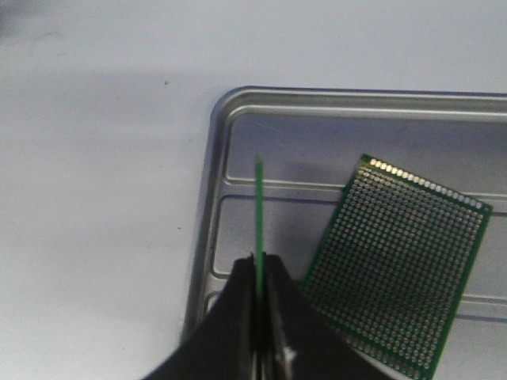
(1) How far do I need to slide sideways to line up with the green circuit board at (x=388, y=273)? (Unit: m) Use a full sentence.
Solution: For the fingers to line up with the green circuit board at (x=388, y=273), the hand should shift 0.055 m right.
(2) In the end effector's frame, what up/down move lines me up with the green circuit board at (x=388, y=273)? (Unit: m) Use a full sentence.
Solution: For the arm to point straight at the green circuit board at (x=388, y=273), its up/down shift in gripper coordinates is 0.025 m down.
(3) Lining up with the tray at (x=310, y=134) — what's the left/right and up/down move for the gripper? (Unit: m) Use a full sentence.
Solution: In the plane normal to the approach direction, the tool must move to align with the tray at (x=310, y=134) by 0.026 m right and 0.025 m up.
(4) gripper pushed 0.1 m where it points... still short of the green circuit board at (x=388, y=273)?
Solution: nope
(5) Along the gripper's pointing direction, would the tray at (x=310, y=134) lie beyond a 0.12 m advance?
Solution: nope
